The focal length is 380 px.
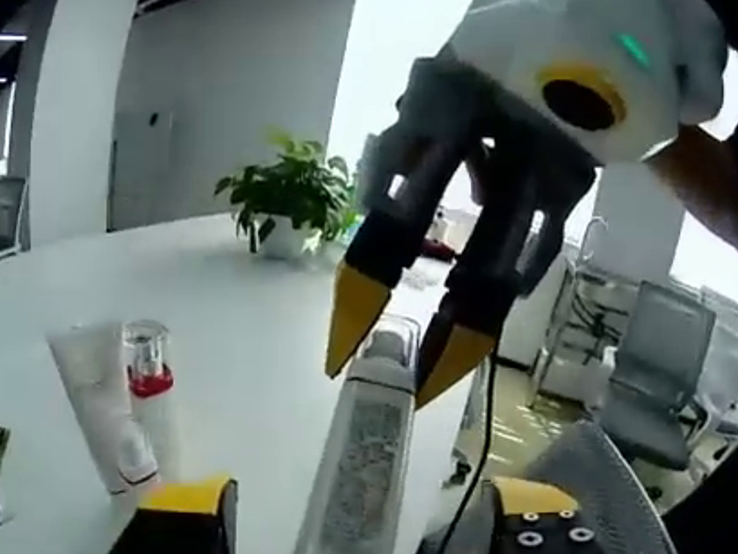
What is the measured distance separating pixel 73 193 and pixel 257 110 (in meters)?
1.557

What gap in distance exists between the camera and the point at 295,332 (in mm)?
660

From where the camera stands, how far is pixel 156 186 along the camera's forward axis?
9.952 ft

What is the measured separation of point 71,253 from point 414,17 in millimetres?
2452

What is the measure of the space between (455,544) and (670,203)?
2.458 meters

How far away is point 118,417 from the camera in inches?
8.90

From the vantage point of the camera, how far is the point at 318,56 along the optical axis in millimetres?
2388

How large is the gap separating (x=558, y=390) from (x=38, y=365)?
7.550 ft

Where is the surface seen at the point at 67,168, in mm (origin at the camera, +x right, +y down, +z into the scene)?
(-2189, -862, 2069)

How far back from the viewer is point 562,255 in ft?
6.956

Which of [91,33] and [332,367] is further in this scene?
[91,33]

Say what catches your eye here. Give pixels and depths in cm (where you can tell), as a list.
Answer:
- potted plant (293, 199): 99.0 cm
- clear bottle (356, 482)
- white tube (107, 401): 21.7 cm
- red band (150, 385)

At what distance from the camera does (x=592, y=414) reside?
4.026 feet

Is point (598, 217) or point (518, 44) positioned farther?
point (598, 217)

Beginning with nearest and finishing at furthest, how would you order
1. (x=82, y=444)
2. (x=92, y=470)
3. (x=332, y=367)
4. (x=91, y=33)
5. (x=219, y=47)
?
(x=332, y=367)
(x=92, y=470)
(x=82, y=444)
(x=91, y=33)
(x=219, y=47)

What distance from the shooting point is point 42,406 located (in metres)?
0.320

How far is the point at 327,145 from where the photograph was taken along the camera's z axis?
8.236 ft

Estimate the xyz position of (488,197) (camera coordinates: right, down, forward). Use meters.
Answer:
(0.050, -0.034, 0.152)
